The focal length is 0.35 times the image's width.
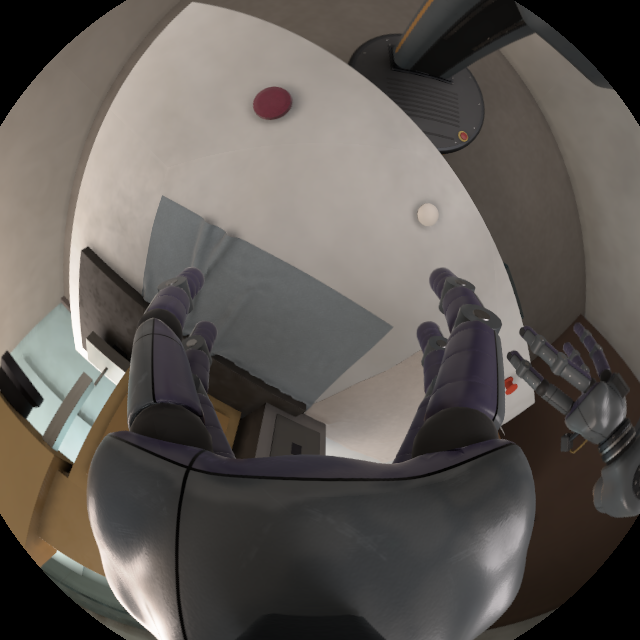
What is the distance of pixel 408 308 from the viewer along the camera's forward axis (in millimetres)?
452

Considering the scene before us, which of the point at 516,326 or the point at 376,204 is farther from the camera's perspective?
the point at 516,326

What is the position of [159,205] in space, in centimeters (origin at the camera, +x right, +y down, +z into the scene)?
(-31.6, -22.6, 32.5)

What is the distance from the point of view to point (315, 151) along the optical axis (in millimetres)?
288

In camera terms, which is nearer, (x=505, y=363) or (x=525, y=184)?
(x=505, y=363)

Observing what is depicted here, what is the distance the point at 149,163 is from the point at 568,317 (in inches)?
121.30

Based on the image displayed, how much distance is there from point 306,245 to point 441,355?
0.317 meters

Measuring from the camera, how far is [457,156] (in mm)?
785

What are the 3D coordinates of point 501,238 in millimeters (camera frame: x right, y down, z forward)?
(1117, -501, 1007)

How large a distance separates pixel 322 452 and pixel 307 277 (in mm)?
535

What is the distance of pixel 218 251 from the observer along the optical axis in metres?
0.375

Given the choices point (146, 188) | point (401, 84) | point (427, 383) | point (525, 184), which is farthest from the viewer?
point (525, 184)

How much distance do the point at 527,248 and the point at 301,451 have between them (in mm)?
1749

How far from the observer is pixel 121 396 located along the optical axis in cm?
39.3

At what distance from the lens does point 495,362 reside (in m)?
0.054

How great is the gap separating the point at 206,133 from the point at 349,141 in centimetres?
24.5

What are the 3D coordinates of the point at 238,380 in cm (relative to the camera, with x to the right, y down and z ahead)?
(-21.6, 16.0, 55.6)

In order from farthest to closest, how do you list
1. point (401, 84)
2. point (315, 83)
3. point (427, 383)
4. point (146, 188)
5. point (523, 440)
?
point (523, 440)
point (401, 84)
point (146, 188)
point (315, 83)
point (427, 383)

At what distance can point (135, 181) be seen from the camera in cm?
28.8

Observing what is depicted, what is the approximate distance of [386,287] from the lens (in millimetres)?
426

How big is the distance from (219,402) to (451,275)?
27.24 inches

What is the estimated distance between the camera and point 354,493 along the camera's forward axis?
2.4cm

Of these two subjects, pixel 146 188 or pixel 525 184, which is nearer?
pixel 146 188
